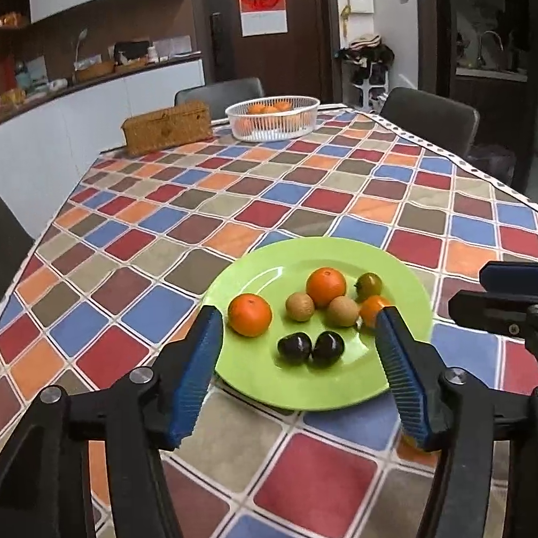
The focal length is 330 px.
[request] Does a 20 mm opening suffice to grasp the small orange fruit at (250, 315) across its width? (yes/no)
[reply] no
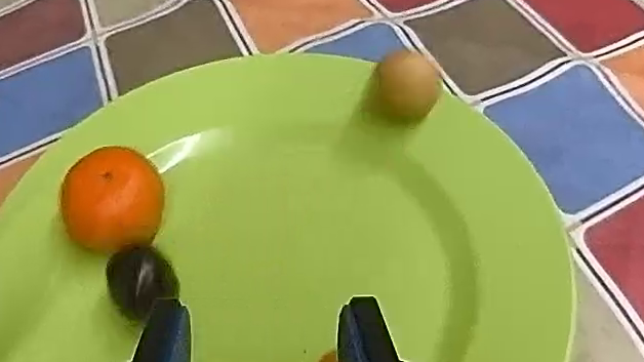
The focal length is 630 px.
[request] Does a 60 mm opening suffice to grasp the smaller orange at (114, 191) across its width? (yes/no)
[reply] yes
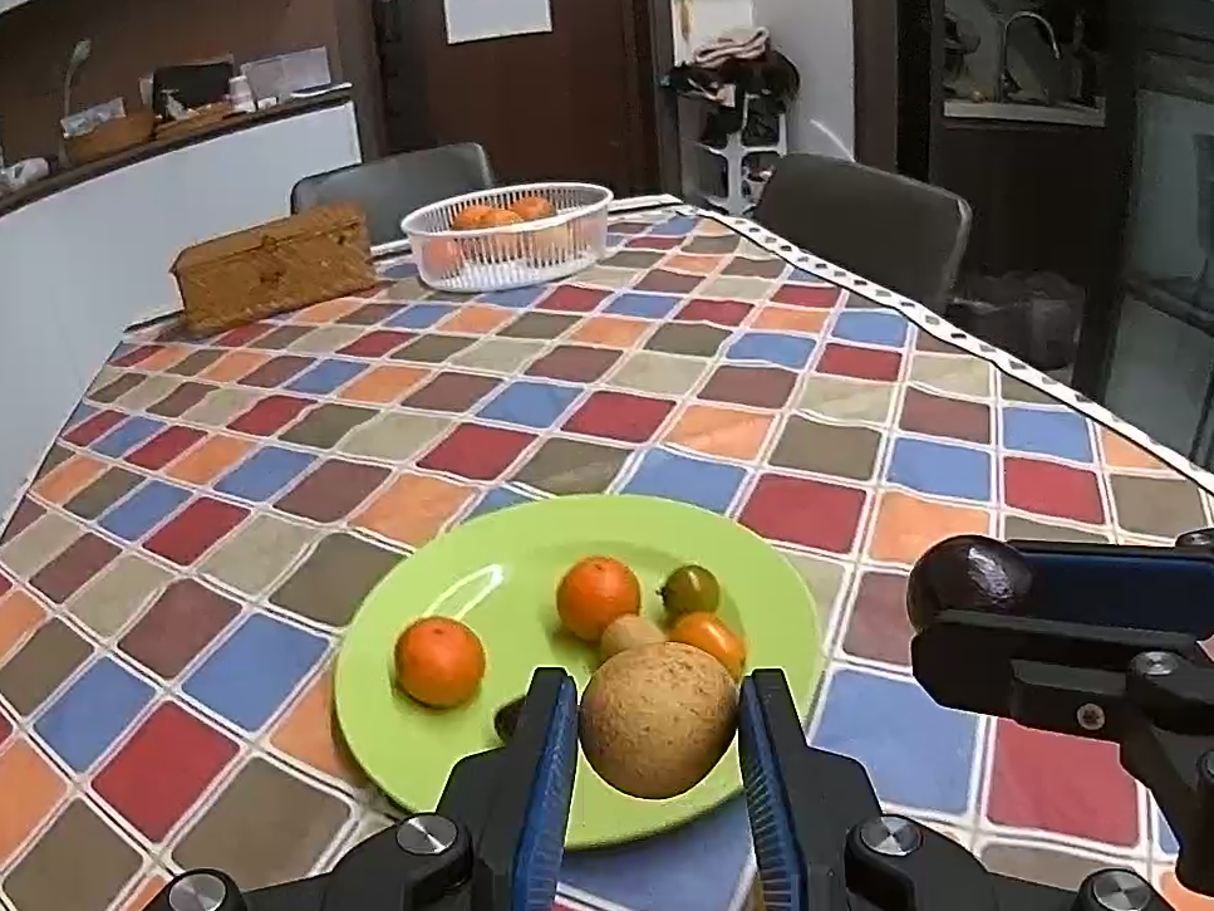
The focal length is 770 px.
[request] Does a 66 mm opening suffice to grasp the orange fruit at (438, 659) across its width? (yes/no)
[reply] yes
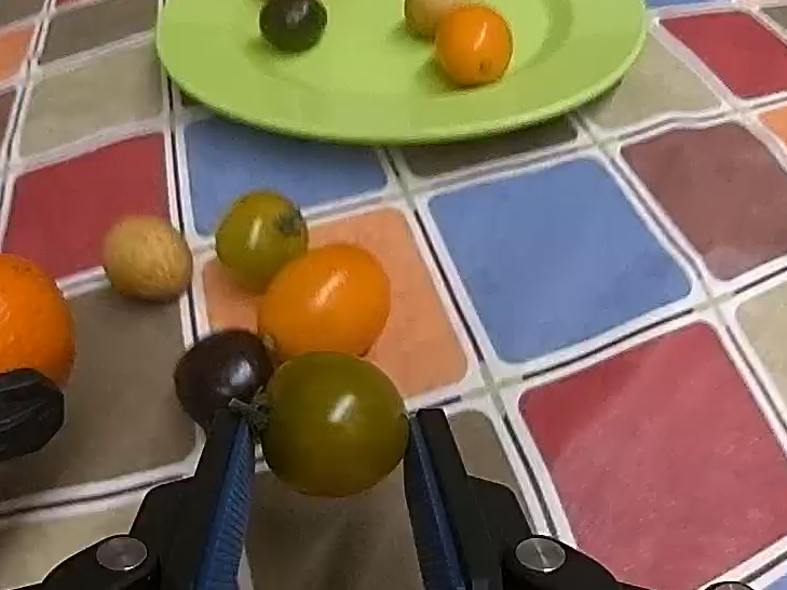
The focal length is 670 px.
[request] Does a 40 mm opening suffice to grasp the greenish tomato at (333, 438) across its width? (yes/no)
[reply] yes
